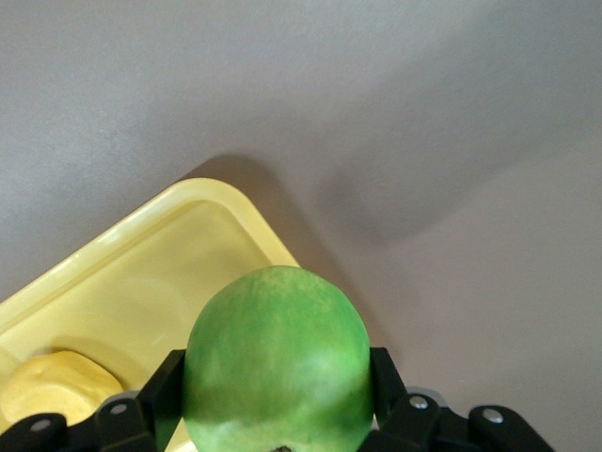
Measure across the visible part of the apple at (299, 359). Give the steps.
Actual size ≈ 7.0 cm
Endpoints: (184, 359), (369, 359)
Apparent size = 369 − 184 = 185 px
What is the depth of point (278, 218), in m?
0.267
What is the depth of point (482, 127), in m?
0.242
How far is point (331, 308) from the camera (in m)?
0.141
